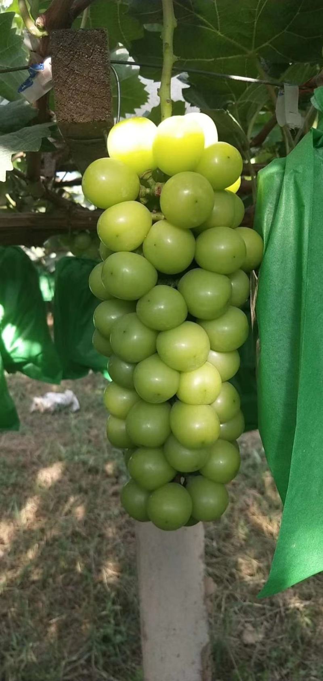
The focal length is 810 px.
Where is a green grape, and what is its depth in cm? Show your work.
Location: (178, 145)
Endpoints: (169, 174), (185, 116)
Size in the image = sqrt((185 - 169)^2 + (174 - 116)^2) = 60 px
Actual size: about 2.9 cm
Depth = focal length * actual size / size in the image = 810 * 2.9 / 60 = 39.1 cm
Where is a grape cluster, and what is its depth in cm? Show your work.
Location: (171, 311)
Endpoints: (168, 120), (178, 525)
Size in the image = sqrt((178 - 168)^2 + (525 - 120)^2) = 405 px
Actual size: about 20.9 cm
Depth = focal length * actual size / size in the image = 810 * 20.9 / 405 = 41.8 cm
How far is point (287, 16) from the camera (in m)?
0.527
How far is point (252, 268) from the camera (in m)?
0.433
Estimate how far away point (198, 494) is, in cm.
43.5
